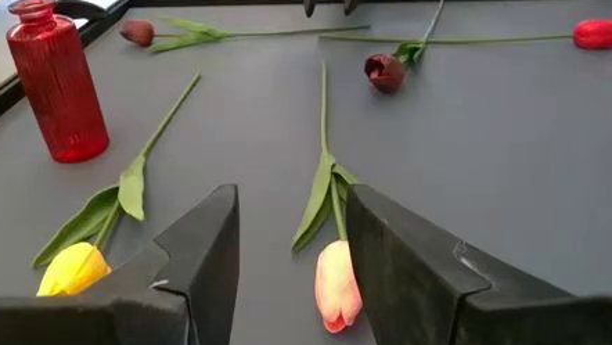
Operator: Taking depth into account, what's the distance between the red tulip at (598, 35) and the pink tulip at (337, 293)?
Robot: Around 0.463 metres, point to point.
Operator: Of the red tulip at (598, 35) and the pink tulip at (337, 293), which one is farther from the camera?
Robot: The farther one is the red tulip.
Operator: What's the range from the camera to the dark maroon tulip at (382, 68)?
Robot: It's about 0.429 metres away.
